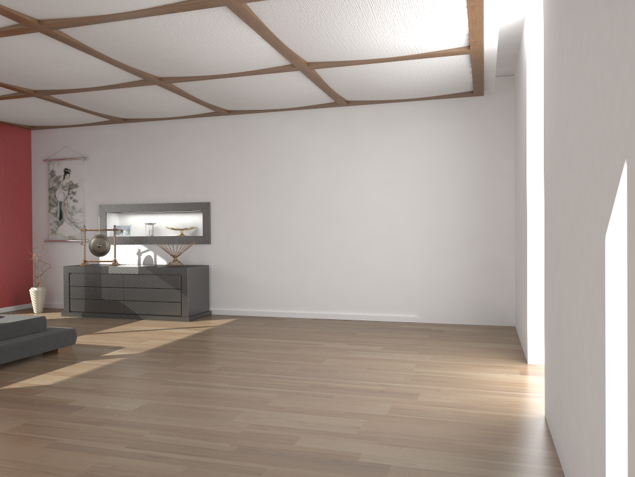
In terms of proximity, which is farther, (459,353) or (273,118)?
(273,118)

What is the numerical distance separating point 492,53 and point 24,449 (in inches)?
162

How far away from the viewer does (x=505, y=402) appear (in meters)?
3.17

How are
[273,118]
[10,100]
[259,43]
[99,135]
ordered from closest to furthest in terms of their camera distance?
[259,43], [10,100], [273,118], [99,135]

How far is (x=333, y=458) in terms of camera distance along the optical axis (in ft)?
7.84

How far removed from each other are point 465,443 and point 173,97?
14.4ft

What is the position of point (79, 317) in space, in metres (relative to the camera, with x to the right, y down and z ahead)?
(-2.83, 0.94, 6.54)

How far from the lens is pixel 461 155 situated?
19.2 ft

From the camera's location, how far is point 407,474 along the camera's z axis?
223 centimetres

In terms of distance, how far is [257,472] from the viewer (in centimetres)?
226

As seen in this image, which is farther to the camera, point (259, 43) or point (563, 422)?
point (259, 43)

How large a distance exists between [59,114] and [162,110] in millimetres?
1236

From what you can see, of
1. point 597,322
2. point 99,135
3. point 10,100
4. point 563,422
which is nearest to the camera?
point 597,322

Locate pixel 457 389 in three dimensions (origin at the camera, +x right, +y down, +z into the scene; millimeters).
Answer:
(871, 941, 3426)

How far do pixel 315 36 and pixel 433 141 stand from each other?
2.51m

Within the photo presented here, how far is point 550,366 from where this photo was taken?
8.70ft

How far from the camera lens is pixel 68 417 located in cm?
295

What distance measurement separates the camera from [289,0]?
3286 mm

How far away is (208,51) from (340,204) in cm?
263

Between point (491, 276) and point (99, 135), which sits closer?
point (491, 276)

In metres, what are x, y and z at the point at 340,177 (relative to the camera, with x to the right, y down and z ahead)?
(0.26, -0.69, 6.24)

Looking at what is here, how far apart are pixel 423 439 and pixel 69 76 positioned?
4.05 meters

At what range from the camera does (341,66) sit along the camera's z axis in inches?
179
